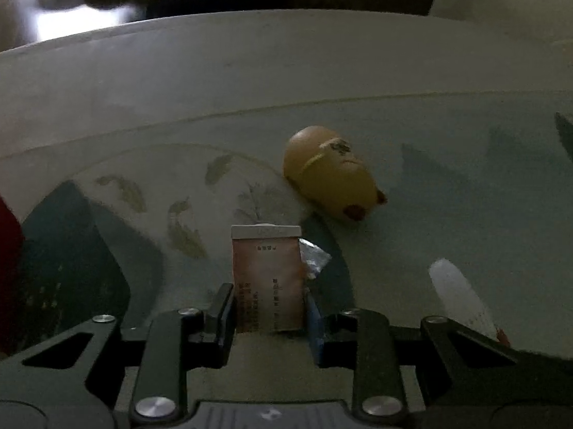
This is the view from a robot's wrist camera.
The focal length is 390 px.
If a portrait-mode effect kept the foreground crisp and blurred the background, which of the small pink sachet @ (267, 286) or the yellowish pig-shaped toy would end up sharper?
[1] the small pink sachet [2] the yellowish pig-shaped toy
1

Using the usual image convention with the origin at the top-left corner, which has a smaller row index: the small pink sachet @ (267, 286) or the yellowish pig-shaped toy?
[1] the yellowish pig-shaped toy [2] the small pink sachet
1

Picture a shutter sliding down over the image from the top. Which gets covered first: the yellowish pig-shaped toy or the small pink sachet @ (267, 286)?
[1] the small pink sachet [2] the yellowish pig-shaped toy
2

